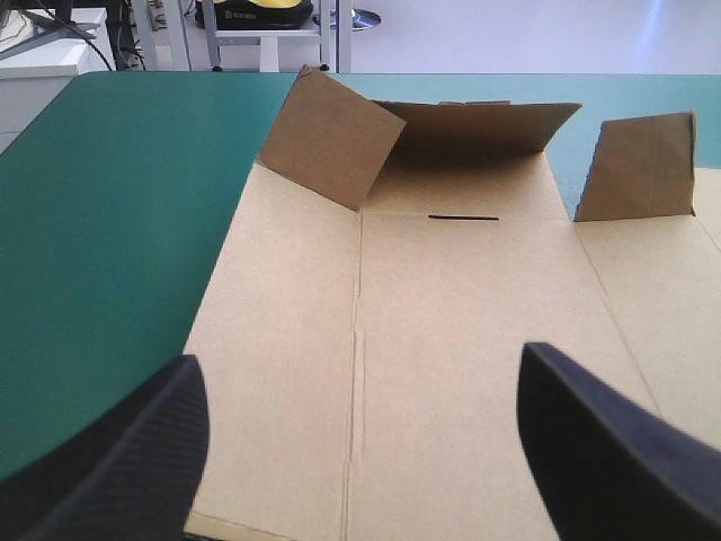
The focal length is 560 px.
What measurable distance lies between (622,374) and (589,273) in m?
0.097

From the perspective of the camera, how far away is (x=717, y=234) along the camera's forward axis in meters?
0.468

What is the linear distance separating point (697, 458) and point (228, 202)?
44.6 cm

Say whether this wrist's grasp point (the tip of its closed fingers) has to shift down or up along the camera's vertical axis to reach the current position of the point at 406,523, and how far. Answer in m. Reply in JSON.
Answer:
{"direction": "down", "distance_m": 0.105}

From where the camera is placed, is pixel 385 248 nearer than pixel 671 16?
Yes

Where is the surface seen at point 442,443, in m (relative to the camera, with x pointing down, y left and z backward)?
(0.110, -0.047, -0.307)

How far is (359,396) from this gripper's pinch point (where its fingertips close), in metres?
0.217

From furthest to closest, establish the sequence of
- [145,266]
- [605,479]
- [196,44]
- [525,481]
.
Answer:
1. [196,44]
2. [145,266]
3. [525,481]
4. [605,479]

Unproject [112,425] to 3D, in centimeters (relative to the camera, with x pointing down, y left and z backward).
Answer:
(2.9, 3.8, -8.8)

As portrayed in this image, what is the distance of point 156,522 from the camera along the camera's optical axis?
0.304 ft

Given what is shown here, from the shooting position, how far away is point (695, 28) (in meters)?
2.146

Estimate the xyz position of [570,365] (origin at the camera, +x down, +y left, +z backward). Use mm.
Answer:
(22, -39, -102)

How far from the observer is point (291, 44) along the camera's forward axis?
73.39 inches

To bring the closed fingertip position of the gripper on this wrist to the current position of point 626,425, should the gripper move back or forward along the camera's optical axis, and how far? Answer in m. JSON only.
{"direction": "back", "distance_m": 0.036}

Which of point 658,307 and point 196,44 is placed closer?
point 658,307

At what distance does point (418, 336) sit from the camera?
14.51 inches

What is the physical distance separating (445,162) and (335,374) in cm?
28.7

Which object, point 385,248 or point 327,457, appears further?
point 385,248

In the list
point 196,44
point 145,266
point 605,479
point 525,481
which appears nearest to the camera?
point 605,479

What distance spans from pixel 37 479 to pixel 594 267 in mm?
420

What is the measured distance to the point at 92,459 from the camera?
3.08 inches

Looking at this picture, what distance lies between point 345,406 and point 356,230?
0.174m

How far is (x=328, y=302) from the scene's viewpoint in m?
0.375

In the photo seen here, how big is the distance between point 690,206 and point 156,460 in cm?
50.5

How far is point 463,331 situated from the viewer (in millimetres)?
372

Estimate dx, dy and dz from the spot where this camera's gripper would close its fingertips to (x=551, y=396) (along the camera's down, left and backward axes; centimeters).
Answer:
(-0.4, -3.4, 1.9)

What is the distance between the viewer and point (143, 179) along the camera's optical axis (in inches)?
20.17
